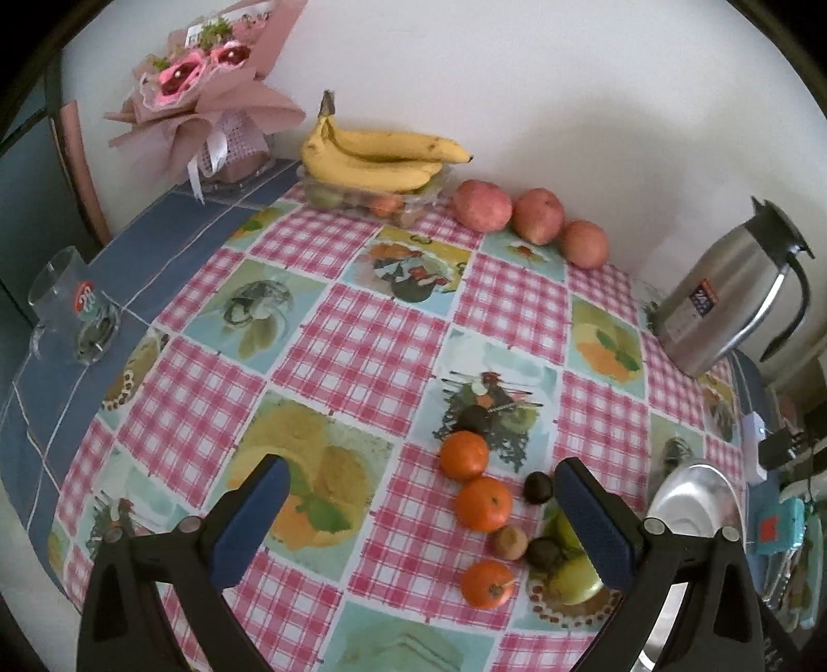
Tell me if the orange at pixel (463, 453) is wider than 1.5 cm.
Yes.
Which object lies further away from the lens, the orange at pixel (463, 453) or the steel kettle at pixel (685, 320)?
The steel kettle.
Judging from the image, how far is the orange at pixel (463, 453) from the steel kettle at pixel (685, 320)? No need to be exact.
~0.35 m.
